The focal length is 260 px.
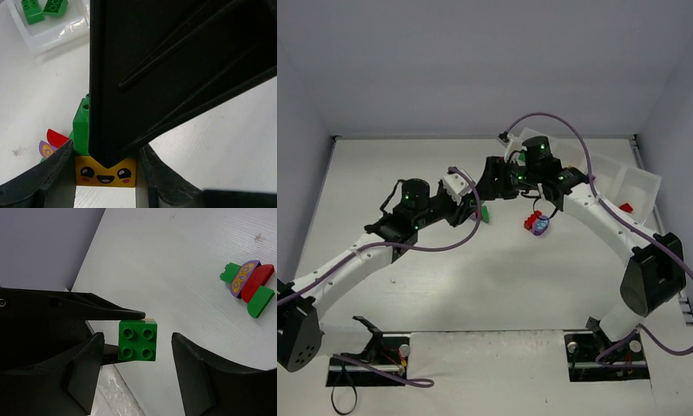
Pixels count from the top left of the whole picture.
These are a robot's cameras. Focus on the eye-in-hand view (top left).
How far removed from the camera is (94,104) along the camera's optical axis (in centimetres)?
8.9

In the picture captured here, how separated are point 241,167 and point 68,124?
9.83 inches

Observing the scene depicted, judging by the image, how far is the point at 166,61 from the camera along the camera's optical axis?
3.28 inches

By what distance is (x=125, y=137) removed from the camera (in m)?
0.096

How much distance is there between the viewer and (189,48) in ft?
0.268

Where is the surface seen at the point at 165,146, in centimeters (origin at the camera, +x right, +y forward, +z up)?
(3.7, 36.2, -6.0)

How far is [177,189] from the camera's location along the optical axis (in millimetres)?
79

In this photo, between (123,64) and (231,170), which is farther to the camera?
(231,170)

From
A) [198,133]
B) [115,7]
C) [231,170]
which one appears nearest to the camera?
[115,7]

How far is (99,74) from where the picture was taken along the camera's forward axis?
85mm

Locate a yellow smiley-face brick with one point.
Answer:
[106,171]

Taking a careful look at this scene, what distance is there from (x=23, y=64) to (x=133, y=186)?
14.78 inches

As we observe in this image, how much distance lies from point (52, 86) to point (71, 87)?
0.031 m

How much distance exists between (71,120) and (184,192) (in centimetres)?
32.5

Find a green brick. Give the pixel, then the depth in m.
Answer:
(81, 128), 0.117 m

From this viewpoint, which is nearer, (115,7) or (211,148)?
(115,7)

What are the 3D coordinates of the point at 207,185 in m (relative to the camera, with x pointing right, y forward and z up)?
(0.090, 0.338, -0.107)

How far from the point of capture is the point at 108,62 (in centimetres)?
8.3

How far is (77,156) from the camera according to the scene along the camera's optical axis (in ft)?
0.399
